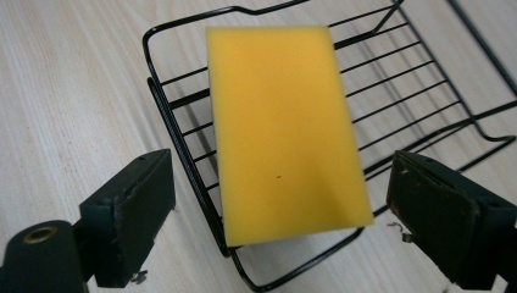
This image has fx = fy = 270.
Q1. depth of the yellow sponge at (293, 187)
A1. That's 11.7 centimeters.

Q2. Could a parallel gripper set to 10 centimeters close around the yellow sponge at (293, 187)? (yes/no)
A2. yes

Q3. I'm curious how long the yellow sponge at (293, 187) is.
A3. Best guess, 10.4 centimeters.

